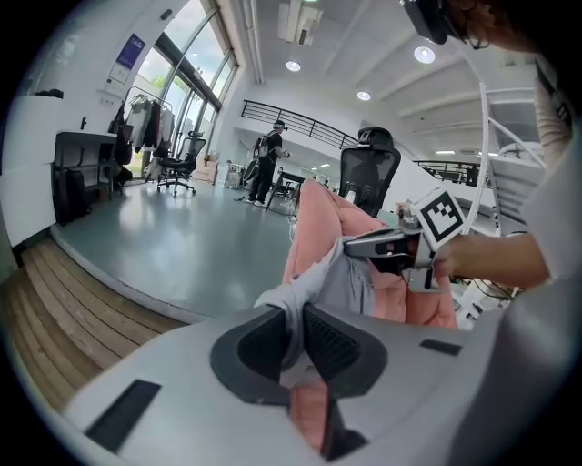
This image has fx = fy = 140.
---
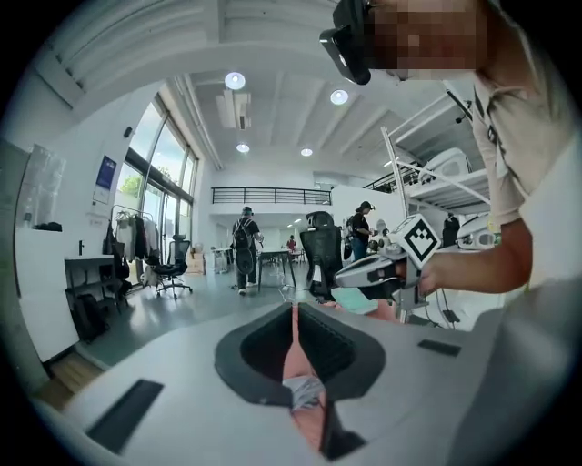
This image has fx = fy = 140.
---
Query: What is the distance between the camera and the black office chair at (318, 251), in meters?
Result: 1.39 metres
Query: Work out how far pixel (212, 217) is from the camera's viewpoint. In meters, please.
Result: 6.18 metres
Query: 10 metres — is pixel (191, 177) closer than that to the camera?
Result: Yes
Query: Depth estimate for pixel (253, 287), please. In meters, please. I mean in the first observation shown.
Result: 0.74 metres
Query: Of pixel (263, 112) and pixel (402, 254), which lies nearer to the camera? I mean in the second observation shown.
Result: Pixel (402, 254)
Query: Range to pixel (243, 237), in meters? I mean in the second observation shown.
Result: 2.51 metres
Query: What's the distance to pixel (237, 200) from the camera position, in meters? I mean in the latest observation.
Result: 6.29 metres
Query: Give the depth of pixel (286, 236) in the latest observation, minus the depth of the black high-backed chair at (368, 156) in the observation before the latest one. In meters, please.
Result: 6.47 metres
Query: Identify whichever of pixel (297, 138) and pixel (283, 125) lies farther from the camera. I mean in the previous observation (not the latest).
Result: Pixel (297, 138)
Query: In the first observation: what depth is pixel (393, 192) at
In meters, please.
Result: 3.87 metres
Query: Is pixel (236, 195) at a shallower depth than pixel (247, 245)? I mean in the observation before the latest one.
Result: No
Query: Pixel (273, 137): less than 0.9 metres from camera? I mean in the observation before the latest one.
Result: No
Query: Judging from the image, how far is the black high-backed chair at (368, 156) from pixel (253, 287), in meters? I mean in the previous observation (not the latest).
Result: 1.19 metres
